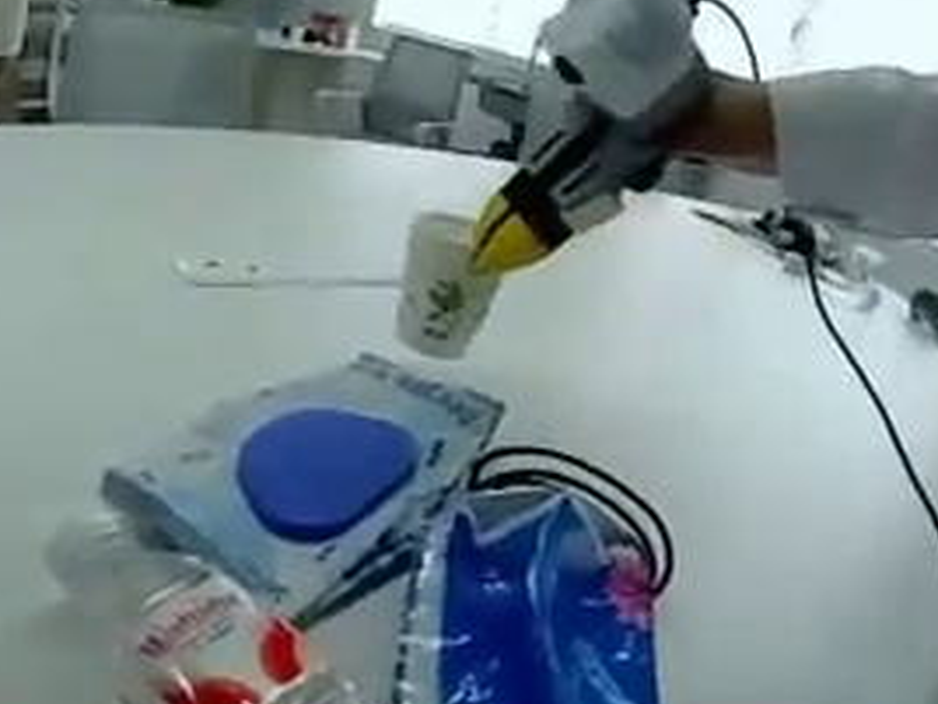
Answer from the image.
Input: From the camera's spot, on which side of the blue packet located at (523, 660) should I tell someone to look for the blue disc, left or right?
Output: Left.
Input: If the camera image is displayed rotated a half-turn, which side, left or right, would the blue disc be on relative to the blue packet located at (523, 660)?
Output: Right.
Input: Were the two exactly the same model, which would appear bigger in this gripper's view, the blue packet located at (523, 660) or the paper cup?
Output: The blue packet.
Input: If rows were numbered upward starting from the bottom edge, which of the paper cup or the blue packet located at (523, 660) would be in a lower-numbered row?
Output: The blue packet.
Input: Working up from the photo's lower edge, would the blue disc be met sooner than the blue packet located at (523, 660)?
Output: No.
